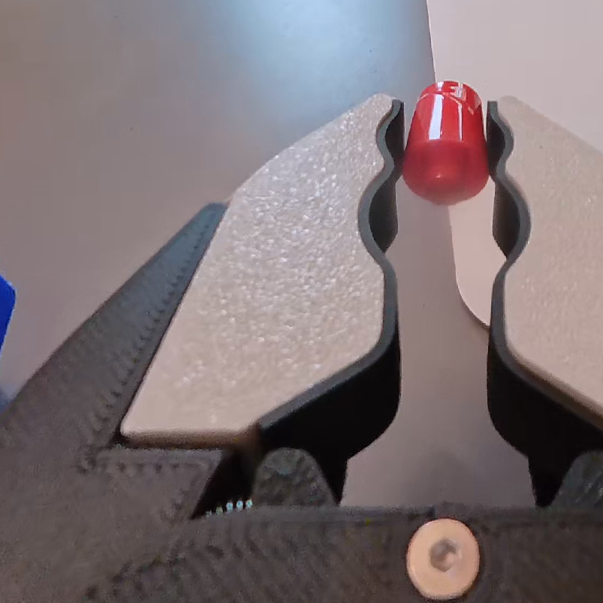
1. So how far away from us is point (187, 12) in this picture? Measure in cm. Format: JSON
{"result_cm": 30.1}
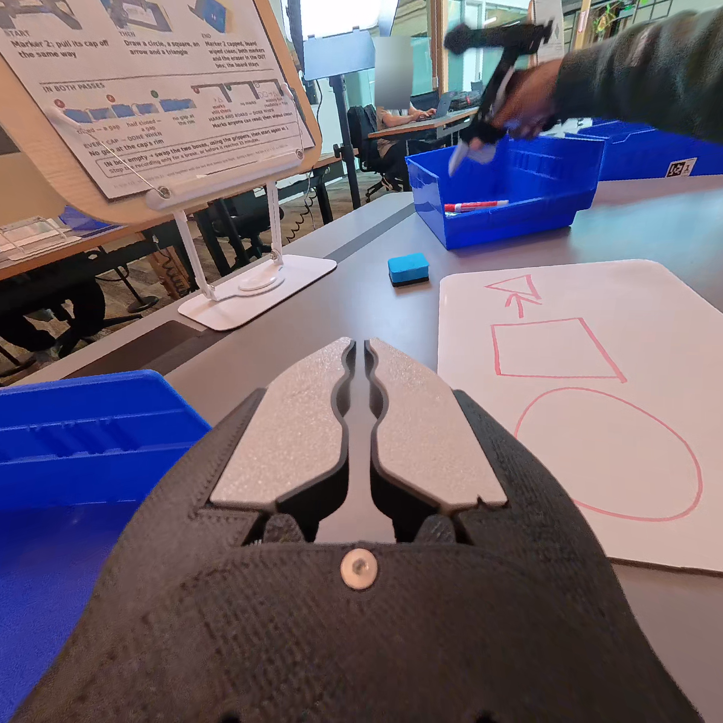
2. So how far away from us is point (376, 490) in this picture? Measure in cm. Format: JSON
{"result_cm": 7.5}
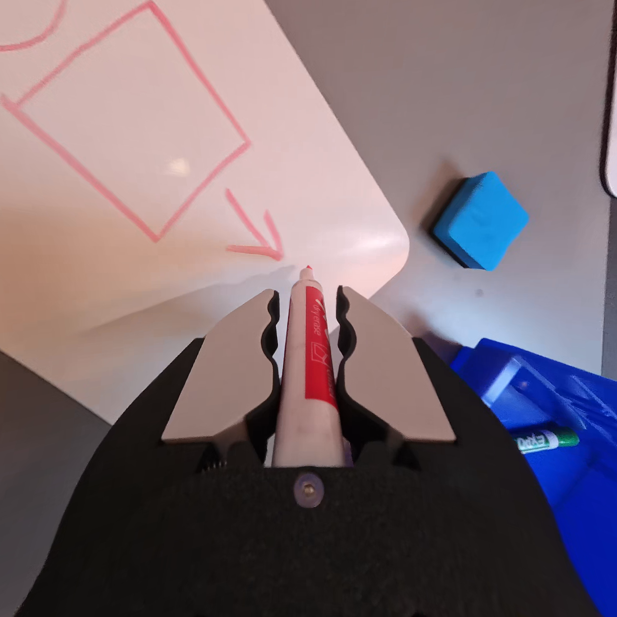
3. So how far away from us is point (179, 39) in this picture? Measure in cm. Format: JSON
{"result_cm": 13.2}
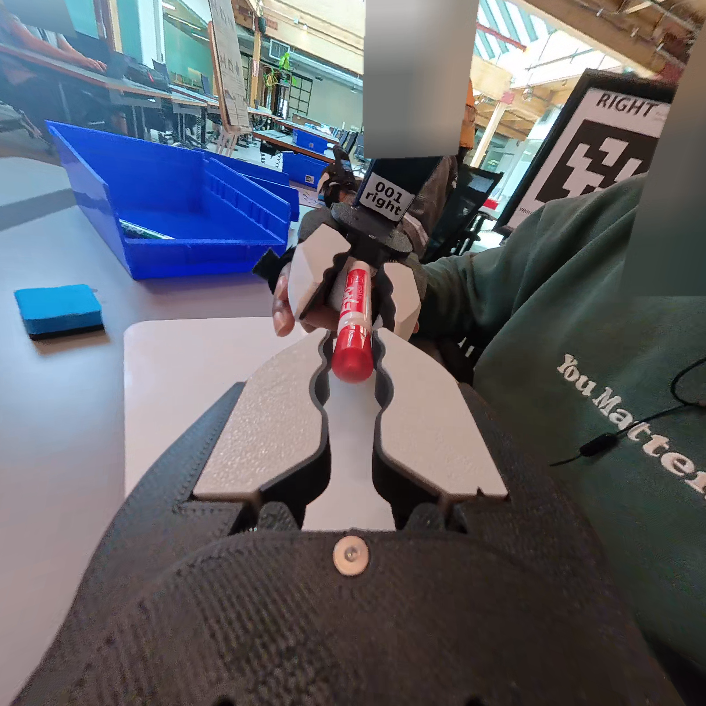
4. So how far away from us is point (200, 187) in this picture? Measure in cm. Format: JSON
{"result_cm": 56.6}
